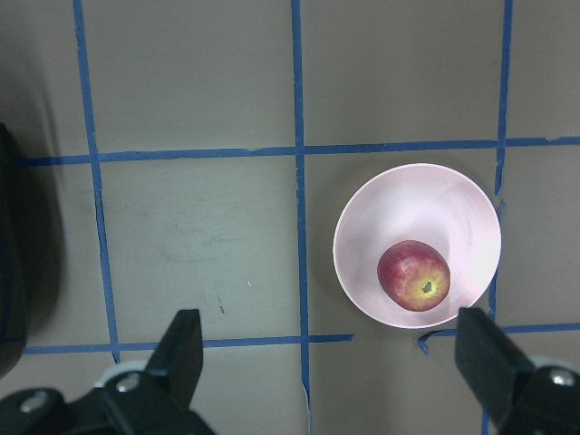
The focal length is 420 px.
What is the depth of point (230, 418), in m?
0.554
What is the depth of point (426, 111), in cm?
49.5
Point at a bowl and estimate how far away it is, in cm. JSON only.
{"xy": [428, 203], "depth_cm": 50.8}
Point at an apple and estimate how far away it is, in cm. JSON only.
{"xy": [413, 274], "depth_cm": 45.1}
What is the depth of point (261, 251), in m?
0.517
